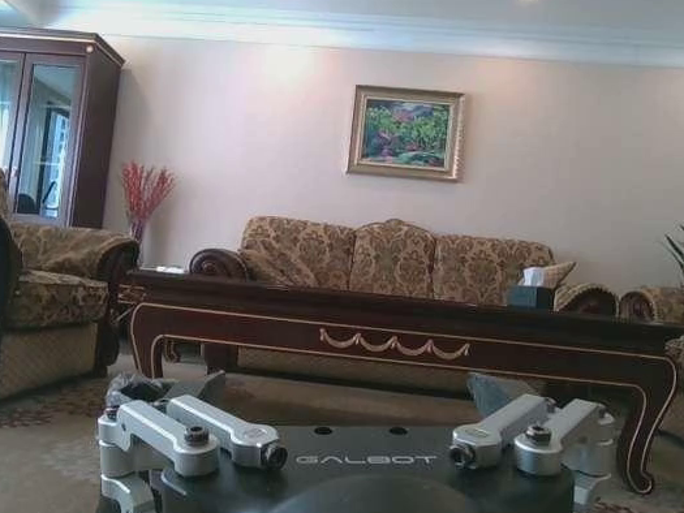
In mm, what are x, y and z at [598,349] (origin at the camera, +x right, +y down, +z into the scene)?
(752, 274, 1512)

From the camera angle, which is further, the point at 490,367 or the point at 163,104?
the point at 163,104

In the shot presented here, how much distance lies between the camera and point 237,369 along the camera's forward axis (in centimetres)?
266.5

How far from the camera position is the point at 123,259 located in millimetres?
2279

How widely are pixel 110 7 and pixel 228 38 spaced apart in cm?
96.0

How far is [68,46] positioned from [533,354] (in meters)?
3.47

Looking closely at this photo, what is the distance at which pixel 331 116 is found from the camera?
3694 millimetres

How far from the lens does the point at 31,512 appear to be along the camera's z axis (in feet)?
3.21

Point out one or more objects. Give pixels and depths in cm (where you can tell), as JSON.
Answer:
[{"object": "table", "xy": [395, 333], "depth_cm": 153.9}, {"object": "bin", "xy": [136, 392]}]

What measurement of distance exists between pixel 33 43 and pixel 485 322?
138.78 inches

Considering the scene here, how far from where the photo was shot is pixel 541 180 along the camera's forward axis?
141.52 inches

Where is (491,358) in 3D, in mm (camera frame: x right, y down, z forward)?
(443, 304, 1525)

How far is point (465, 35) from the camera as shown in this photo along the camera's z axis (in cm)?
369.3

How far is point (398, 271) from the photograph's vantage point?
3.27 m

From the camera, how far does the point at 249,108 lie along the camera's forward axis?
3.72 m

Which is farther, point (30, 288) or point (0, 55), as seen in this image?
point (0, 55)

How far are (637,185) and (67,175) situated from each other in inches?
152.18

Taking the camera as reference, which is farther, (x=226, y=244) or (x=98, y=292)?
(x=226, y=244)
